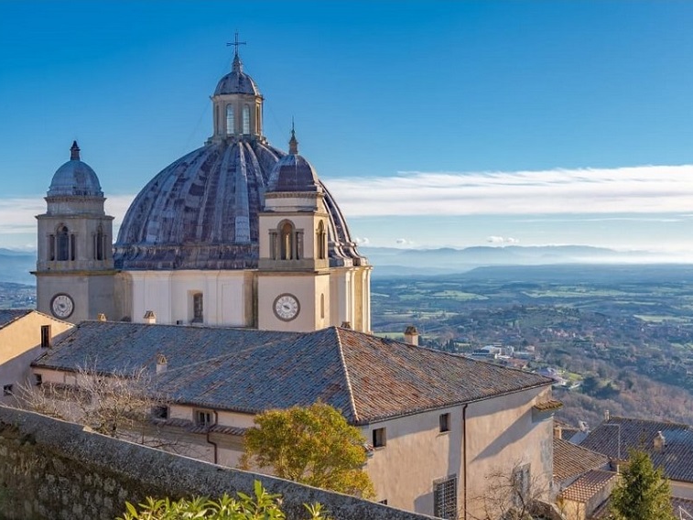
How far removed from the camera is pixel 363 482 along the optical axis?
21.2 metres

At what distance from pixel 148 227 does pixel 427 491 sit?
27.6 metres

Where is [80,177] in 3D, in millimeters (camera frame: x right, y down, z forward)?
(-14496, -4508, 49298)

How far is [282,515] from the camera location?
32.0 feet

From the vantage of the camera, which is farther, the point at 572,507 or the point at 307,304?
the point at 307,304

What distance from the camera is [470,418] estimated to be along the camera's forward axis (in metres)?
29.7

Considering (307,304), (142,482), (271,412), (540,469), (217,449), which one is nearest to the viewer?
(142,482)

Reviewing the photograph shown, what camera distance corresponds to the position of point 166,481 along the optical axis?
582 inches

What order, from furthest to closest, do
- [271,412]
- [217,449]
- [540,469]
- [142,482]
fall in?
[540,469] → [217,449] → [271,412] → [142,482]

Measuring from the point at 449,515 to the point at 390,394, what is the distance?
4.49 metres

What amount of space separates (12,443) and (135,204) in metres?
34.8

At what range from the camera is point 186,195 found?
166 ft

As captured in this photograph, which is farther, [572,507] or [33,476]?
[572,507]

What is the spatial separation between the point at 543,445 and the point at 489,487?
16.0 ft

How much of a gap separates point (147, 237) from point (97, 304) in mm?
4556

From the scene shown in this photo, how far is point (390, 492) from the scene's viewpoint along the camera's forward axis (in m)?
26.5

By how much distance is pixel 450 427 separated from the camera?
2892cm

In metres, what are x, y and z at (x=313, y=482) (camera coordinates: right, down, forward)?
(-0.76, 5.13, 20.79)

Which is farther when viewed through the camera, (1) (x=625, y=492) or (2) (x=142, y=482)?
(1) (x=625, y=492)

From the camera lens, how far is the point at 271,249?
1790 inches

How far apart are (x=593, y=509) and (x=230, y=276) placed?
2145 cm

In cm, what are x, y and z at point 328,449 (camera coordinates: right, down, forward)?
(-43, 443, 2105)

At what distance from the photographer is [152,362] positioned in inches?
1348
